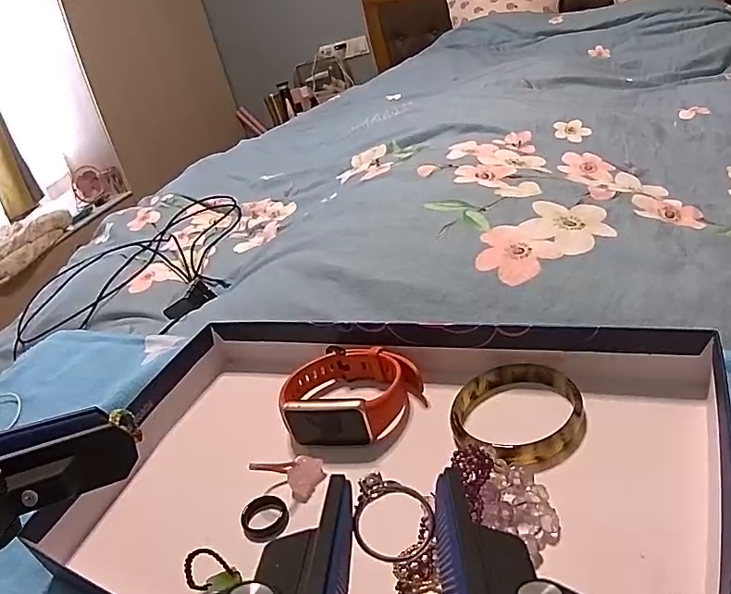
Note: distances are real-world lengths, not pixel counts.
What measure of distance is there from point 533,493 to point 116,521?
213 millimetres

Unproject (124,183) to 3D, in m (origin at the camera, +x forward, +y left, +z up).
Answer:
(2.397, 1.094, 0.532)

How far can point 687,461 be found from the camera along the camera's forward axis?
0.202 meters

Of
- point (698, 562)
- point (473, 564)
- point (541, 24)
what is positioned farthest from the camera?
point (541, 24)

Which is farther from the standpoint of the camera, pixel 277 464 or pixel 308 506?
pixel 277 464

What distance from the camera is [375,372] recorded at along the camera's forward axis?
30.6 centimetres

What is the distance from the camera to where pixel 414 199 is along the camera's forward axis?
62.4 centimetres

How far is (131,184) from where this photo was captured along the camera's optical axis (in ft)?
7.940

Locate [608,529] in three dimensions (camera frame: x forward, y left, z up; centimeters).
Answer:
(18.8, -9.2, -8.7)

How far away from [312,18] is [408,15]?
1.798 feet

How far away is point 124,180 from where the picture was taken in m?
2.395

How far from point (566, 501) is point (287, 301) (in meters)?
0.390

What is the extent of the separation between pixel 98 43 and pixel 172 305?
6.866ft

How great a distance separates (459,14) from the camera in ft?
6.344

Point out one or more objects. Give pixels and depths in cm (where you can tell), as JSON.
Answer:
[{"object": "black ring", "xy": [263, 515]}, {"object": "lid", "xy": [721, 480], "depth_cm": 17.1}, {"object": "silver ring", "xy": [388, 515]}]

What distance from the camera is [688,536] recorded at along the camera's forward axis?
0.173 metres

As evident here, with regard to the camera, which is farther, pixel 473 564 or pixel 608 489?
pixel 608 489

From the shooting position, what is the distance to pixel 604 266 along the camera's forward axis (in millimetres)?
461
